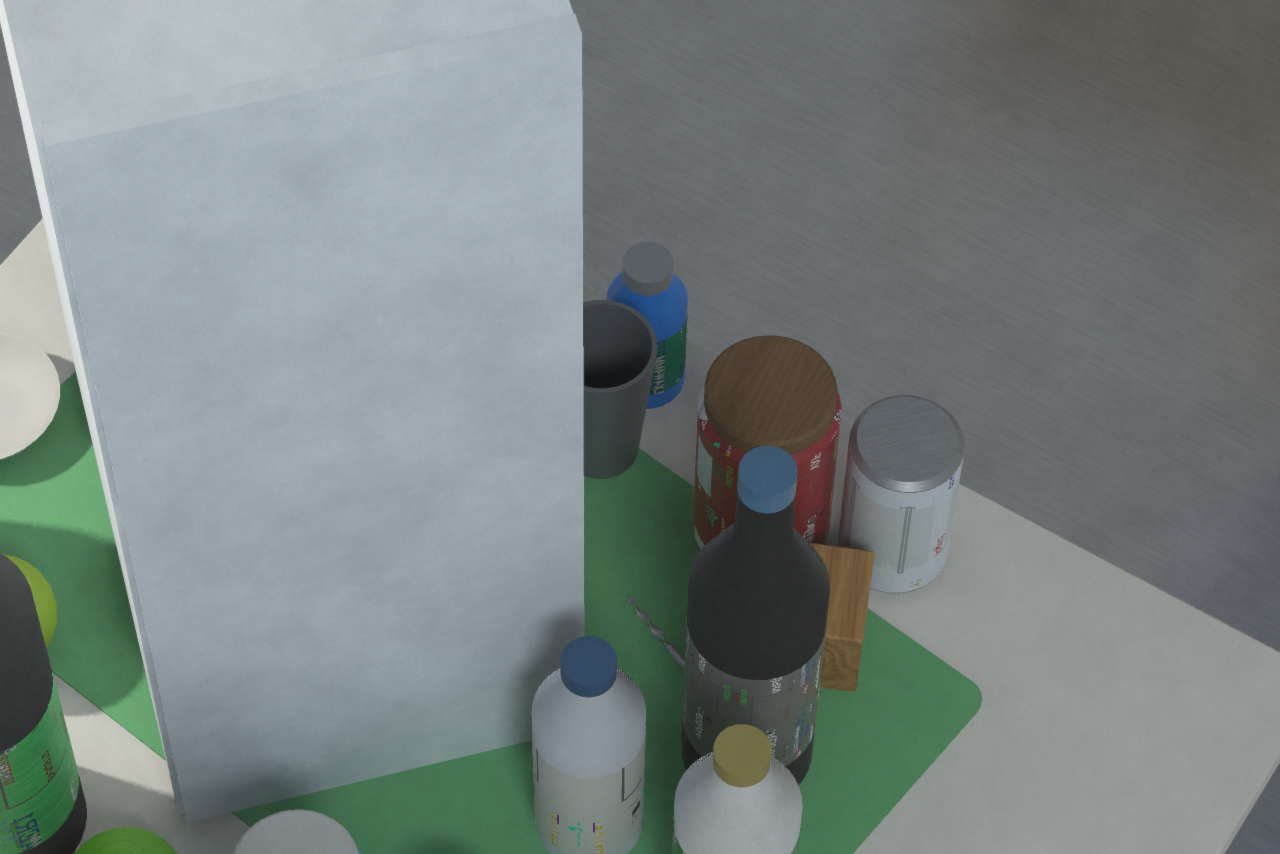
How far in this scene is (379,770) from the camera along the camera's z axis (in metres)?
2.07

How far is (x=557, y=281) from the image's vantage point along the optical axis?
67.48 inches

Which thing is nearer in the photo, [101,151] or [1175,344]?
[101,151]

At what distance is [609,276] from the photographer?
3.42m

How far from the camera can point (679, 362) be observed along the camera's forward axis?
2.20 m

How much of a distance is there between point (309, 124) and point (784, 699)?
53.9 centimetres

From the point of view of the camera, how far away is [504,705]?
204.7 cm

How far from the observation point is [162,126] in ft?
5.05

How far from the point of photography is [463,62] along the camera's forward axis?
5.112 feet

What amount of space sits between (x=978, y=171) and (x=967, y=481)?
355 millimetres

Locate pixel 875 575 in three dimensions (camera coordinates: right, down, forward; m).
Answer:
(0.139, 0.088, 2.133)

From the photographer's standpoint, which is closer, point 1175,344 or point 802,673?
point 802,673

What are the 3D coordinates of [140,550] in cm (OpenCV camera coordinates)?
(-25.0, 6.2, 181.0)

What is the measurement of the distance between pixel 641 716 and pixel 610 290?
0.32m

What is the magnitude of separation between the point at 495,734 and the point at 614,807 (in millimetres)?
112

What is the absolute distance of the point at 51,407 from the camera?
218.8cm
